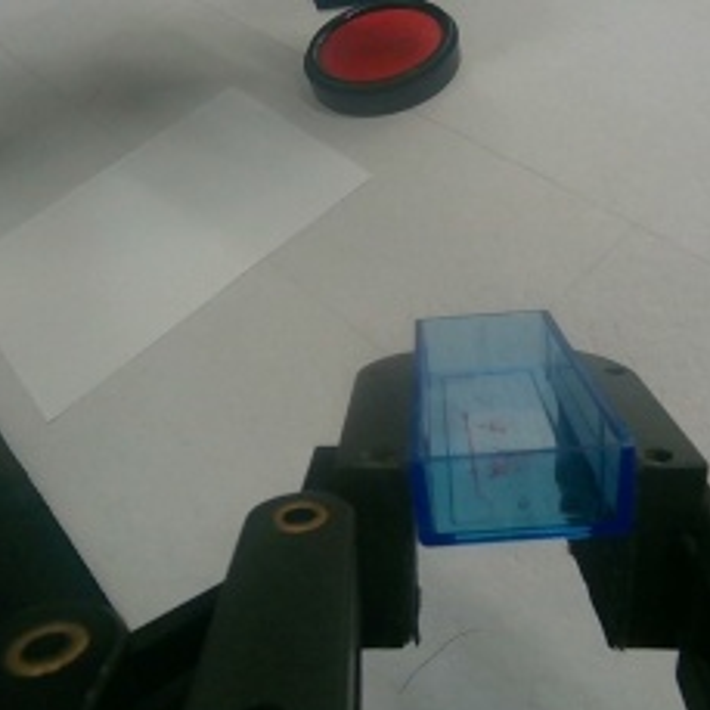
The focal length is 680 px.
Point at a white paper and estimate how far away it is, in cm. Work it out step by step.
Location: (131, 252)
Endpoints: (0, 348), (294, 125)
Size in the image = √((294 - 0)² + (348 - 125)²) = 369 px
True size ≈ 14.7 cm
Depth = focal length × true size / size in the image = 680 × 14.7 / 369 = 27.1 cm
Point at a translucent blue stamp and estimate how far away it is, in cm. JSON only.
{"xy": [525, 451], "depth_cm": 7.5}
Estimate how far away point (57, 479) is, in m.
0.214
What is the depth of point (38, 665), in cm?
5.5
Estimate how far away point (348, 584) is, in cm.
6.1
